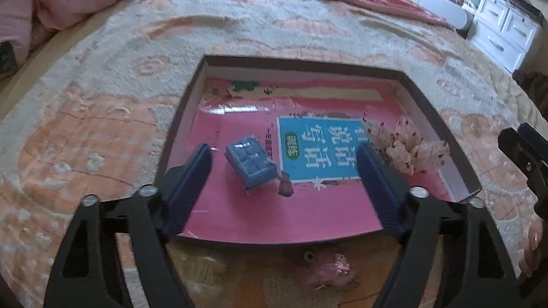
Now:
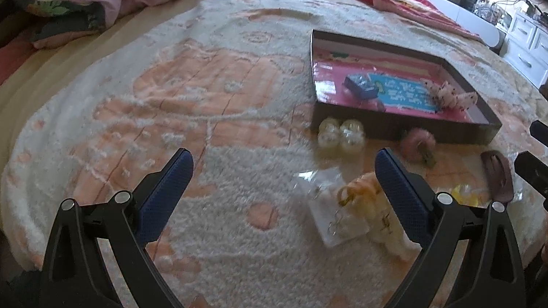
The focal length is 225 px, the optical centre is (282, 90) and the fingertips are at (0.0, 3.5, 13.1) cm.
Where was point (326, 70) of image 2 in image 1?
[213, 120]
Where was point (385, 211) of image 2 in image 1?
out of view
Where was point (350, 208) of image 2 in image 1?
out of view
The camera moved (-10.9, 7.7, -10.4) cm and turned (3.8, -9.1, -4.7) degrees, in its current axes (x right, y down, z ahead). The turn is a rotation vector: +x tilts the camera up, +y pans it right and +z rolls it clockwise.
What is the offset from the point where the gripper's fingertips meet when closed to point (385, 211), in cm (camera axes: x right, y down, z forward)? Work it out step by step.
Same point in image 1: out of view, so can't triangulate
Depth by eye ≈ 13.9 cm
Right of the camera ≈ 7.8 cm
Down from the camera ≈ 9.2 cm
From the fingertips = (right, down, depth) − fingertips = (7.8, 9.2, 13.9) − (0.0, 3.5, 13.1) = (7.8, 5.7, 0.8) cm
Between the fingers? no
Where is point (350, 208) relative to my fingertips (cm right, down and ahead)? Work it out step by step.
Same point in image 1: out of view, so can't triangulate
Depth by eye ≈ 14.1 cm
Right of the camera ≈ 5.0 cm
Down from the camera ≈ 8.6 cm
From the fingertips = (right, down, depth) − fingertips = (5.0, 8.6, 14.1) − (0.0, 3.5, 13.1) = (5.0, 5.1, 1.0) cm
Between the fingers? no
